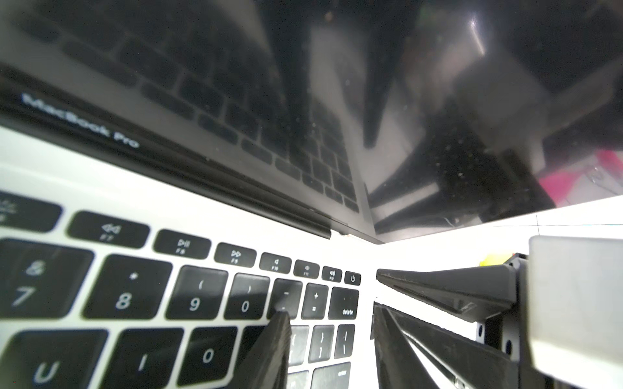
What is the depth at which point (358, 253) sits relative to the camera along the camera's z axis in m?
0.146

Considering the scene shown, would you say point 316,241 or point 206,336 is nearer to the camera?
point 206,336

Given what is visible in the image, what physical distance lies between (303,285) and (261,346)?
0.132 ft

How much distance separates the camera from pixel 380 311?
0.292ft

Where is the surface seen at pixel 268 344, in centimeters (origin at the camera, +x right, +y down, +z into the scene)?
(-1.7, 4.6, 7.2)

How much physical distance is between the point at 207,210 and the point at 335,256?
0.076 meters

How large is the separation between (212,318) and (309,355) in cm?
5.5

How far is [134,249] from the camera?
6.5 centimetres

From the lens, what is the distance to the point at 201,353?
0.074 metres

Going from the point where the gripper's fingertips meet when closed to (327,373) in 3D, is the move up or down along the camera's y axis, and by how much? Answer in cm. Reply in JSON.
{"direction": "down", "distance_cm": 3.7}

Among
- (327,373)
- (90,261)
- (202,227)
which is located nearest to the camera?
(90,261)

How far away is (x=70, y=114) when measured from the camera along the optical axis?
0.181 feet

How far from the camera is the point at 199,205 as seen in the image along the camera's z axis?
79 millimetres

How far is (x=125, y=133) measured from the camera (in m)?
0.061

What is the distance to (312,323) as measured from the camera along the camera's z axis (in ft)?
0.364

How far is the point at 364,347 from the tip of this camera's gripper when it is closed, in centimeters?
6.7

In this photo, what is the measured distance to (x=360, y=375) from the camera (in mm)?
135

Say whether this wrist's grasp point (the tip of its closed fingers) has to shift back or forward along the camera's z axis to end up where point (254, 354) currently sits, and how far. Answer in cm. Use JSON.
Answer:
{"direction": "back", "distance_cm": 2.8}

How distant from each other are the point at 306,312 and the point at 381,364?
4.1cm

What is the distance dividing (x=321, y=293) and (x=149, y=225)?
84 mm

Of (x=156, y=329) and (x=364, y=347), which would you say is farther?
(x=364, y=347)

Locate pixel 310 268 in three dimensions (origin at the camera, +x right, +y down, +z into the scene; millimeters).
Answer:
(-5, 36, 114)

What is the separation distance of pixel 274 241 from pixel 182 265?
0.123ft

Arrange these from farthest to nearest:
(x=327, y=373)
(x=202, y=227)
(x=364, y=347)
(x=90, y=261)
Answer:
(x=364, y=347) → (x=327, y=373) → (x=202, y=227) → (x=90, y=261)

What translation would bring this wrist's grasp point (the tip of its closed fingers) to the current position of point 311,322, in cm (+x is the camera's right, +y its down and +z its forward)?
(-0.4, 1.0, 1.5)

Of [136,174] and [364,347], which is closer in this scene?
[136,174]

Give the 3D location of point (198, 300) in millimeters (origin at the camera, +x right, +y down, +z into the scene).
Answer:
(-42, 34, 75)
